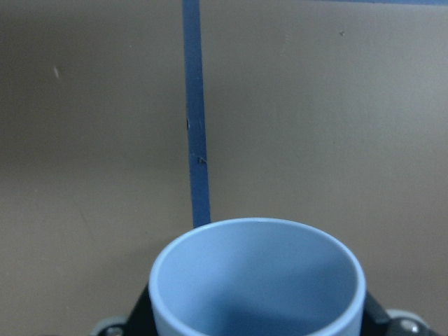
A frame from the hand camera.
Which horizontal and vertical shift centers the end effector on the small pale-blue plastic cup? Give it in millimetres. Leave out the unit. Count right and down as positive. -> [-4, -12]
depth from camera for the small pale-blue plastic cup
Give it in millimetres. Leave out the unit. -> 143
